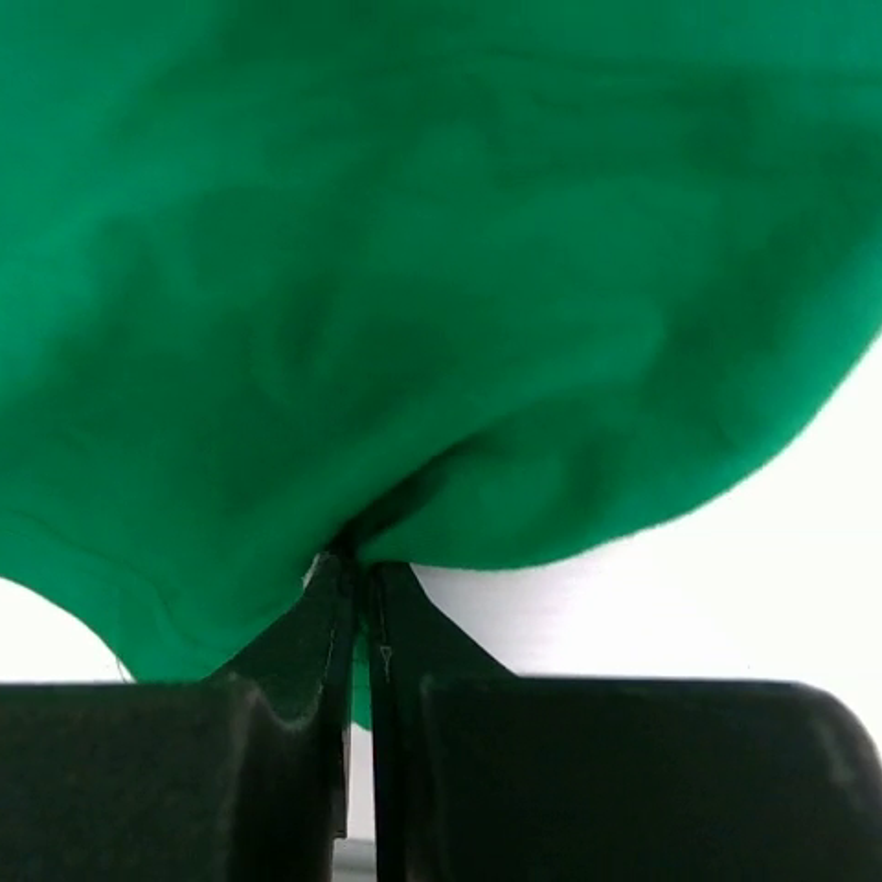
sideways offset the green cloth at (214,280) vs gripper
Looks like 2.3 centimeters to the left.
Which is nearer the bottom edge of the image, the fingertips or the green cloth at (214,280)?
The fingertips are closer to the bottom edge than the green cloth at (214,280).
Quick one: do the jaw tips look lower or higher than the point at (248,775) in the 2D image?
The jaw tips are higher in the 2D image.
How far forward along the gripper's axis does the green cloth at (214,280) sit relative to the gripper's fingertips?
Roughly 1.8 centimeters ahead of the tips.
